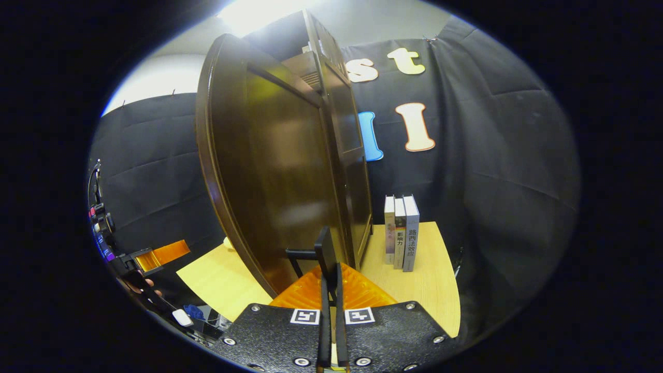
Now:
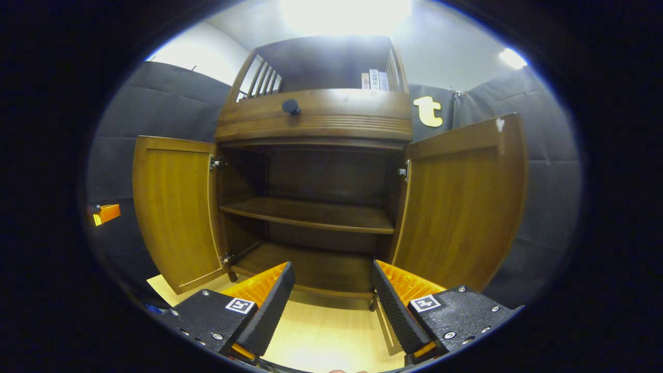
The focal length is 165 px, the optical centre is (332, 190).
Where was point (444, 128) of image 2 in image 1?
[429, 72]
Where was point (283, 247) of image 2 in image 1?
hidden
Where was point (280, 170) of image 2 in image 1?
hidden
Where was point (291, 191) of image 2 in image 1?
hidden
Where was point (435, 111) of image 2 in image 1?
[413, 59]
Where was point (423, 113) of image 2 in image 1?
[402, 64]
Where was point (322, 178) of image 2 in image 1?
hidden
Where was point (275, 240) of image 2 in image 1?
hidden
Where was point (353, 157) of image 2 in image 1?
hidden
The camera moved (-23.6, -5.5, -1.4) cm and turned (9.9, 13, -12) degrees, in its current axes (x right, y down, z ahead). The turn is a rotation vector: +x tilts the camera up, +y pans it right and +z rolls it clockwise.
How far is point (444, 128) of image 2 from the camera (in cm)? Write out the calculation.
Same point in image 1: (429, 72)
Lens distortion: too large to triangulate
Estimated depth ≈ 90.5 cm
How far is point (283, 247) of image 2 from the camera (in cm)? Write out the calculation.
Same point in image 1: hidden, so can't triangulate
Estimated depth ≈ 70.3 cm
